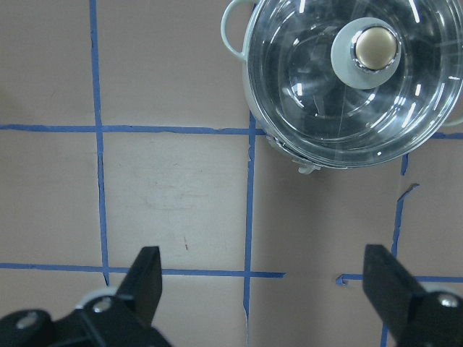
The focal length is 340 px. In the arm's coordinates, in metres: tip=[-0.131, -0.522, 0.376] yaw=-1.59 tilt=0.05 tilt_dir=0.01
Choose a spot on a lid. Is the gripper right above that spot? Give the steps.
Lid: pixel (356, 79)
Where the gripper would land: (251, 160)
Error right in the picture ≈ 0.102 m
Error up in the picture ≈ 0.100 m
Picture right, in the arm's axes = (cos(yaw), sin(yaw)) = (cos(-1.59), sin(-1.59)) = (-0.019, -1.000)
Picture up, in the arm's axes = (-sin(yaw), cos(yaw)) = (1.000, -0.019)
Move = error right * picture right + error up * picture up = 0.102 * (-0.019, -1.000) + 0.100 * (1.000, -0.019) = (0.098, -0.104) m
Target = tip + move = (-0.131, -0.522) + (0.098, -0.104) = (-0.033, -0.626) m
Distance to move = sqrt(0.098^2 + (-0.104)^2) = 0.143 m
Lined up (within 0.02 m)? 0.143 >= 0.02, so no
